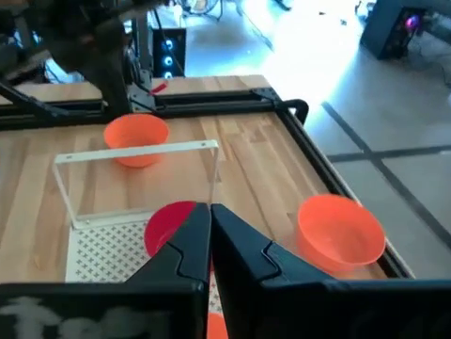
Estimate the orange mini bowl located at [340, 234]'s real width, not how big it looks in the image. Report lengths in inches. 4.8 in
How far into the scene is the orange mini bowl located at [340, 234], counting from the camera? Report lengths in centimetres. 46.9 cm
